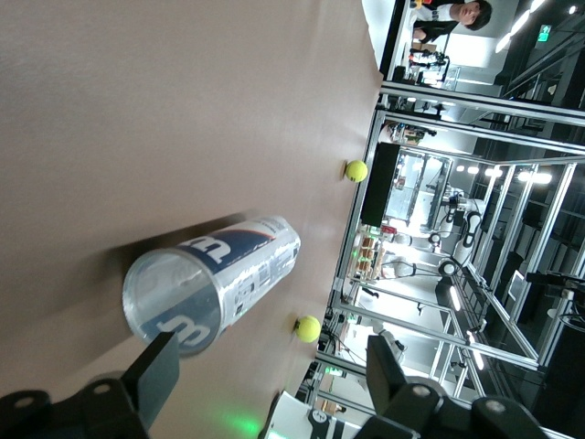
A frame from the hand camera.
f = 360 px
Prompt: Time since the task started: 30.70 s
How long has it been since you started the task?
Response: 30.70 seconds

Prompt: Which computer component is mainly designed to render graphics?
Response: The GPU

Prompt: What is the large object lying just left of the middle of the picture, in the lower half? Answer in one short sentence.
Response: It is a clear cylindrical container with a blue and white label.

Prompt: Depth-wise, the surface at <76, 422> or the can at <215, 284>: which comes first?
Response: The surface at <76, 422>.

Prompt: Distance between the surface at <278, 109> and the can at <215, 284> please
Response: 27.4 cm.

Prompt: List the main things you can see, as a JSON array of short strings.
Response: ["clear cylindrical container with a blue and white label", "two yellow-green balls", "tabletop", "black gripper fingers", "metal frames", "white and black robot arms", "person", "ceiling lights"]

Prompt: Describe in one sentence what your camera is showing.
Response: A sideways view shows a labelled clear container and two yellow-green balls on a table, with black gripper fingers at the bottom edge and a lab with metal frames and robot arms behind.

